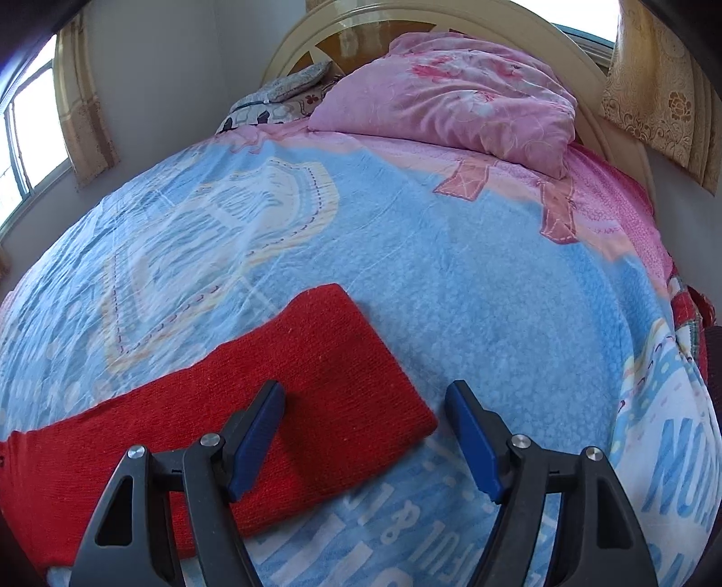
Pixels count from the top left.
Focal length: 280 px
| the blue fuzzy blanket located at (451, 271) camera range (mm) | 180 |
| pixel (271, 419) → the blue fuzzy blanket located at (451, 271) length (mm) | 144 |
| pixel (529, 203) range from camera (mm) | 245 |
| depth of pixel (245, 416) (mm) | 85 |
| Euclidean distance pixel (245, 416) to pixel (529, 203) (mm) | 312 |
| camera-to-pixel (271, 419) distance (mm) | 95 |
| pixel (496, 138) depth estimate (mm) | 330 |
